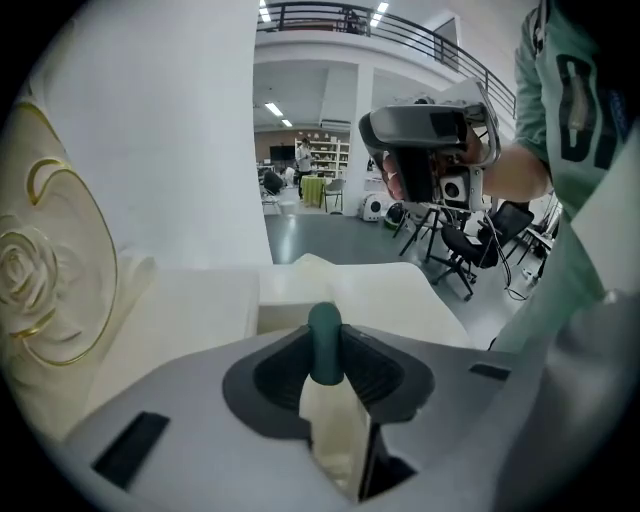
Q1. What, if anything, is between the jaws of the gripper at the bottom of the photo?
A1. The gripper is holding a dark green object with a rounded end.

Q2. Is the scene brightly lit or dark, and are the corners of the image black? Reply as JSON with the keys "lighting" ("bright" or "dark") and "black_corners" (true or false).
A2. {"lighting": "bright", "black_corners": true}

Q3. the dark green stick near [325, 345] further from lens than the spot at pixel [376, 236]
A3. no

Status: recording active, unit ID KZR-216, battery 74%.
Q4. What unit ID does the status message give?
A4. The unit ID is KZR-216.

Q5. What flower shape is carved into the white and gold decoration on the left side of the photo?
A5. The carving is shaped like a rose.

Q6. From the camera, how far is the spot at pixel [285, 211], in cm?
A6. 269.8 cm

